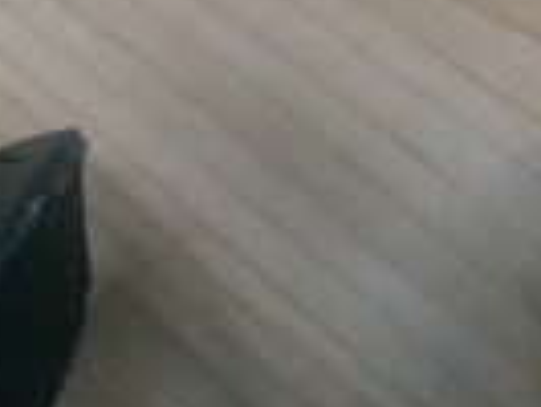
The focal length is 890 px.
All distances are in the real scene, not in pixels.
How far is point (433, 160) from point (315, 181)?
0.053 feet

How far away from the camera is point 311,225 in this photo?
0.11 m

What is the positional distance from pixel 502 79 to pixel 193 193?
46 millimetres

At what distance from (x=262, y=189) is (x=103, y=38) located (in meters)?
0.03

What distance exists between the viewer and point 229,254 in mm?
111

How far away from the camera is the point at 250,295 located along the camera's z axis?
0.11 m

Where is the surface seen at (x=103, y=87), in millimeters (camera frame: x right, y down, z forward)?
(-23, -16, 122)

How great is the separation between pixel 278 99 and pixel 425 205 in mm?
25

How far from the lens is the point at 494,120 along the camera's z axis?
12.1 cm

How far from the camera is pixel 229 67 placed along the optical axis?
0.12 metres

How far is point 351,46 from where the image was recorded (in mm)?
126

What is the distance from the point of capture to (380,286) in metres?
0.11

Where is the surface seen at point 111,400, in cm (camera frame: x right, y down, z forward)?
(-1.8, 2.3, 10.2)

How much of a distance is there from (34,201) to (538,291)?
0.209ft

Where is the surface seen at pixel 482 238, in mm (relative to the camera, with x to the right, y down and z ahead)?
(27, 4, 113)

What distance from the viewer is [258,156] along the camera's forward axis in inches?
4.62

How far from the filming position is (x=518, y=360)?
0.11m

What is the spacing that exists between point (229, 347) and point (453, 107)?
46mm
